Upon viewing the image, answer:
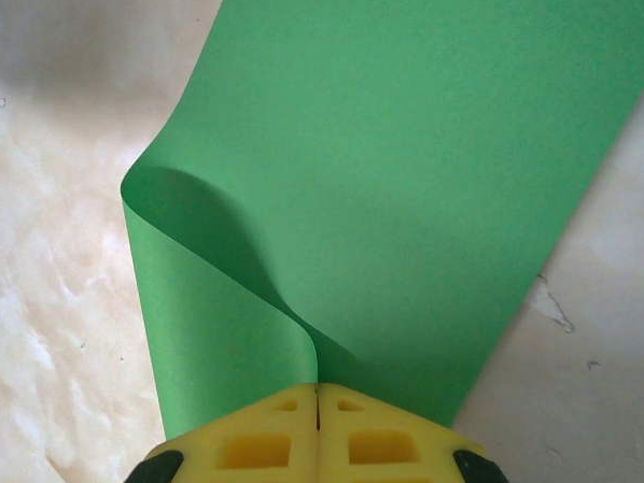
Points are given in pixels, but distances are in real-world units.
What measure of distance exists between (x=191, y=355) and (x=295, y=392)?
0.029 meters

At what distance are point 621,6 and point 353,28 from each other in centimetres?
5.1

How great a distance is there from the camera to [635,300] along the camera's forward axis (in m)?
0.074

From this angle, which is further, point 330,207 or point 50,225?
point 50,225

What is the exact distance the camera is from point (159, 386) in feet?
0.346

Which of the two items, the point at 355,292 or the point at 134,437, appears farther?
the point at 134,437

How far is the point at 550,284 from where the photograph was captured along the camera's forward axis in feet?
0.259

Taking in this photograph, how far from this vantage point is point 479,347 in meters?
0.083

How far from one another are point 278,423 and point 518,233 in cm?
5.7

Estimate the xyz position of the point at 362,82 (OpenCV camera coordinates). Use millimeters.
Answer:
(9, -36, 95)

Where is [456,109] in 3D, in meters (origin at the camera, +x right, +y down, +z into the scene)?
(0.027, -0.027, 0.087)

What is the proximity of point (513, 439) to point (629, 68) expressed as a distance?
2.79 inches

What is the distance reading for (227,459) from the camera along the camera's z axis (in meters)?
0.068

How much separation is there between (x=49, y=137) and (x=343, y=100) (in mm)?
102

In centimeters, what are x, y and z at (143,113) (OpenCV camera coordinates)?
(-5.1, -3.7, 12.1)

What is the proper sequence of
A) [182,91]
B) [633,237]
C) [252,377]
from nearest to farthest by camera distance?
[633,237], [252,377], [182,91]

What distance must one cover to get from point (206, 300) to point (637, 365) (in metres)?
0.086

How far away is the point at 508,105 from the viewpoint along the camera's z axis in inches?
3.28

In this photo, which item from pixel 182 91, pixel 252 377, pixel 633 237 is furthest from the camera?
pixel 182 91

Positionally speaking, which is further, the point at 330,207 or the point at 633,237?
the point at 330,207

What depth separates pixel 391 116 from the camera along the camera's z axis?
0.092 meters

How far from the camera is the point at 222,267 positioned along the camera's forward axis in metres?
0.102

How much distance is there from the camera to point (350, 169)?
0.312 feet
